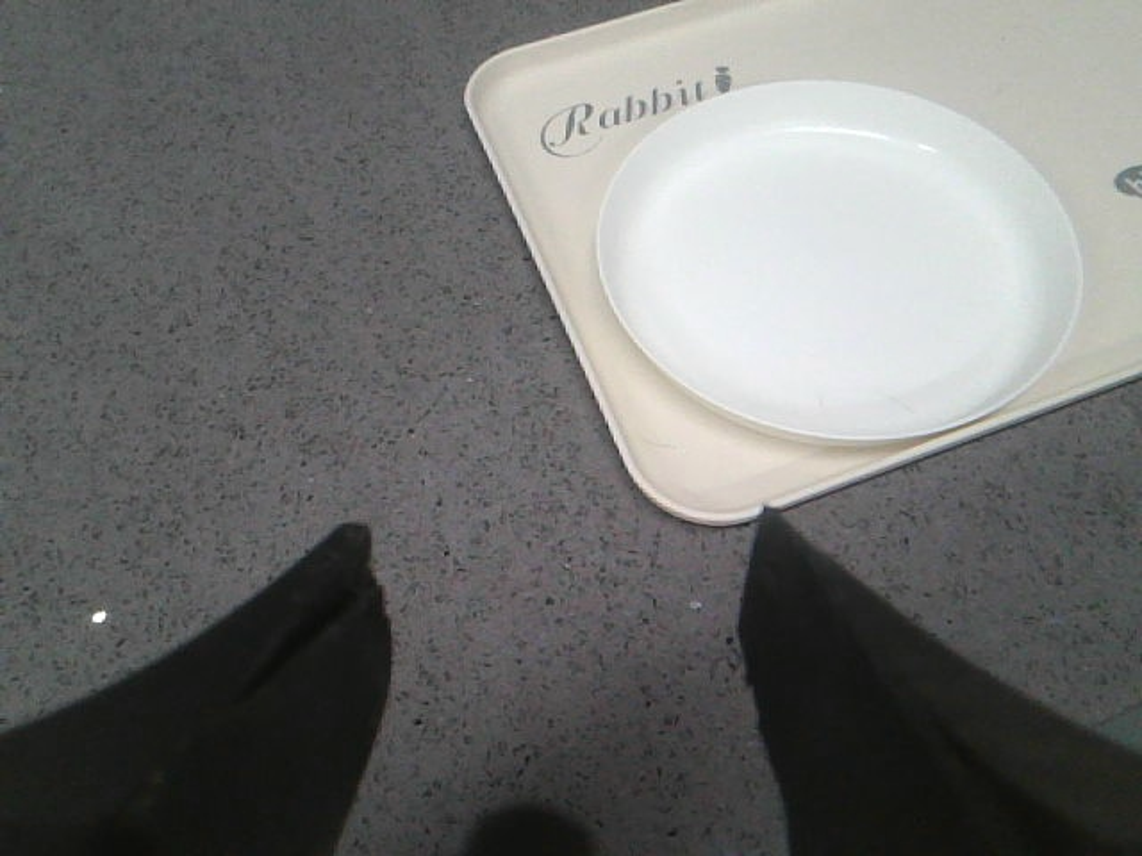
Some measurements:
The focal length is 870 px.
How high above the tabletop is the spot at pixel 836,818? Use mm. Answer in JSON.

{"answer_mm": 185}

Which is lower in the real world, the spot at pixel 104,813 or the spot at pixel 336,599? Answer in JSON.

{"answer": "spot at pixel 336,599"}

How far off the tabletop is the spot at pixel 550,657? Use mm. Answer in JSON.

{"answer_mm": 0}

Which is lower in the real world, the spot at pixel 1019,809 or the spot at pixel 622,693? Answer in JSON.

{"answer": "spot at pixel 622,693"}

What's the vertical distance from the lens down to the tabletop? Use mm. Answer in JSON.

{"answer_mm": 284}

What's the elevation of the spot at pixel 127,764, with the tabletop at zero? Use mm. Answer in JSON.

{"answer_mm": 217}

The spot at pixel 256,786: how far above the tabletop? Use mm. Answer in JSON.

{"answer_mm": 200}

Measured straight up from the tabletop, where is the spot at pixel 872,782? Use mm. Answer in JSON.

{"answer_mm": 194}

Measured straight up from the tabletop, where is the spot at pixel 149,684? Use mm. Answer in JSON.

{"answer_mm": 209}

